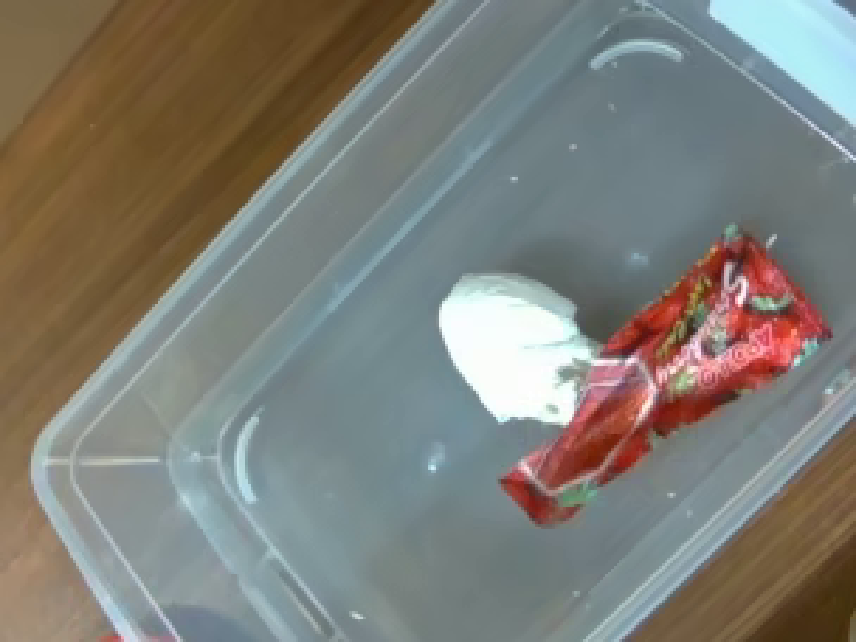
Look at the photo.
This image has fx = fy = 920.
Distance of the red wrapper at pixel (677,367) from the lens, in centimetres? It's about 35.8 cm away.
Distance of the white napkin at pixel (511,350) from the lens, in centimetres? It's about 35.1 cm away.
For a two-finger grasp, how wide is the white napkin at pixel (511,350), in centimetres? I'd estimate 6.1 cm.
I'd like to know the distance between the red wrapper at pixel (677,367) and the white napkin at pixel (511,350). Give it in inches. ~2.6 in
